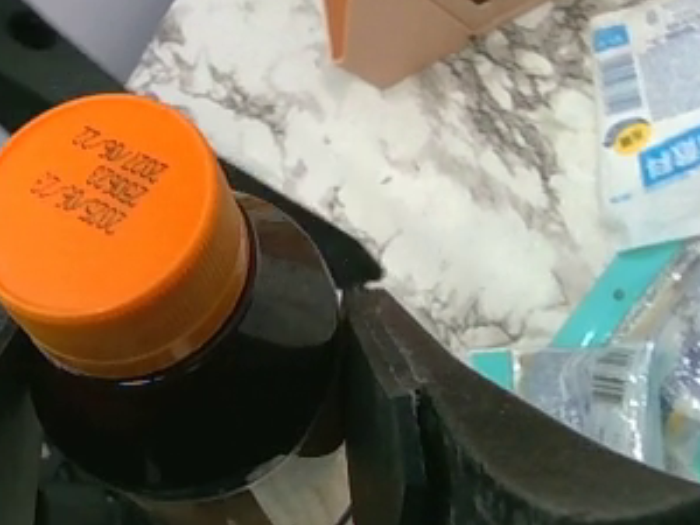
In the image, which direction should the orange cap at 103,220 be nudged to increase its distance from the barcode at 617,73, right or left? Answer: left
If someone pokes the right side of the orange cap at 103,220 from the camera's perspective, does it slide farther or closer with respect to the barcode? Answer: farther
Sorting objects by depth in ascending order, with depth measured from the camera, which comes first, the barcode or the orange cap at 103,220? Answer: the orange cap
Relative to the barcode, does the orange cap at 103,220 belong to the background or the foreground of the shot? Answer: the foreground
